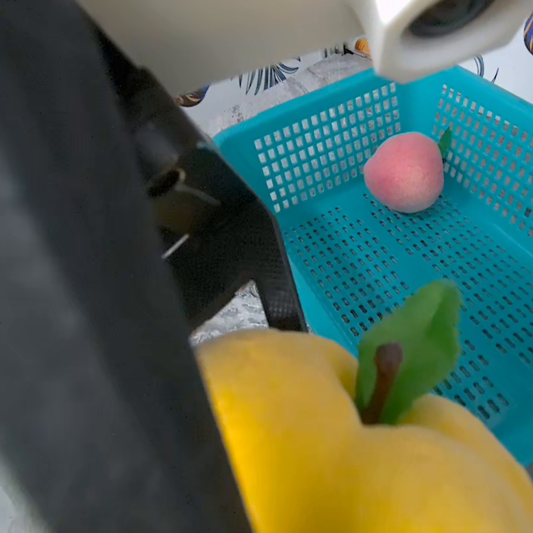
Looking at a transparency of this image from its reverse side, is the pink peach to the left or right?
Left.
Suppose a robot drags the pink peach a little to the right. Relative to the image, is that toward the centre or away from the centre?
Away from the centre.
